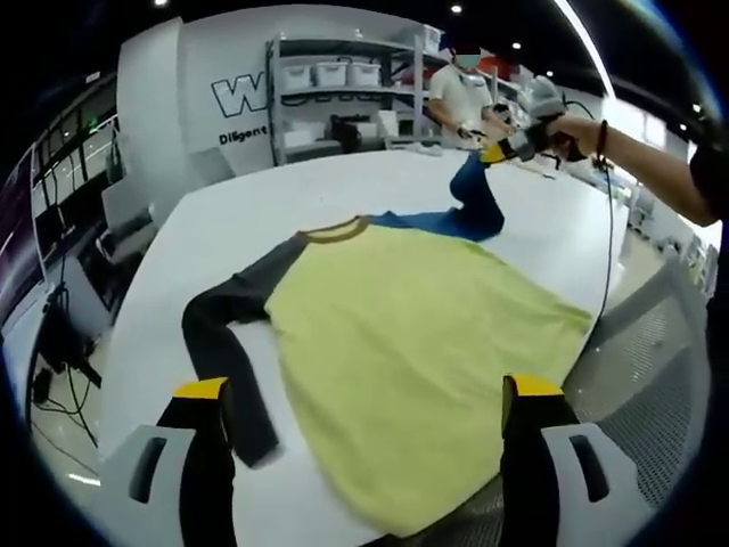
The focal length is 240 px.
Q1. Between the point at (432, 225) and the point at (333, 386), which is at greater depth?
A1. The point at (432, 225)

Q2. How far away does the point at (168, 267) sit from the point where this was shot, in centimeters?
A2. 36.4 cm

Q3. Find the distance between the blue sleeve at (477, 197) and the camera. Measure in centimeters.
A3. 39.6 cm

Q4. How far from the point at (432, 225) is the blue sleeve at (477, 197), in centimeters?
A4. 10.4 cm

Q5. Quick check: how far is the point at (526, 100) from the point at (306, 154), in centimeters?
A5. 224.4 cm

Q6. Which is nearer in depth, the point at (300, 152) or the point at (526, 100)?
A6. The point at (526, 100)

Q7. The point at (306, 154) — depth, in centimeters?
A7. 211.5 cm

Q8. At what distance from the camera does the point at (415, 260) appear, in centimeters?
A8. 35.7 cm

